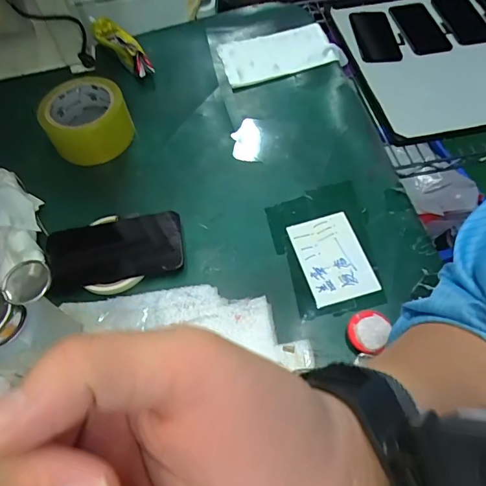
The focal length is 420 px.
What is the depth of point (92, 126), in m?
0.490
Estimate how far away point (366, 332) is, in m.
0.374
